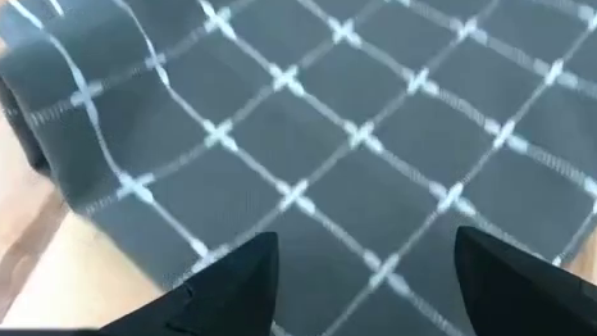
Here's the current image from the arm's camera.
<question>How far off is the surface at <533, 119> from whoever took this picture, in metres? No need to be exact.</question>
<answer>It's roughly 0.15 metres from the lens.</answer>
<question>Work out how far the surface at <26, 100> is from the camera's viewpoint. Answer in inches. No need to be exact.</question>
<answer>5 inches or so.</answer>
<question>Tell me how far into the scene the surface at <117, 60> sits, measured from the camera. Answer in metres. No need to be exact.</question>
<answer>About 0.16 metres from the camera.</answer>
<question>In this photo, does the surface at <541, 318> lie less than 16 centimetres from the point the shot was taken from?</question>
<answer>Yes</answer>
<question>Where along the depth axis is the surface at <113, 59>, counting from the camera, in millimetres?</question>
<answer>It's roughly 155 millimetres from the lens.</answer>
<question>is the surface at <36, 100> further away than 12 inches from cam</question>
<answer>No</answer>
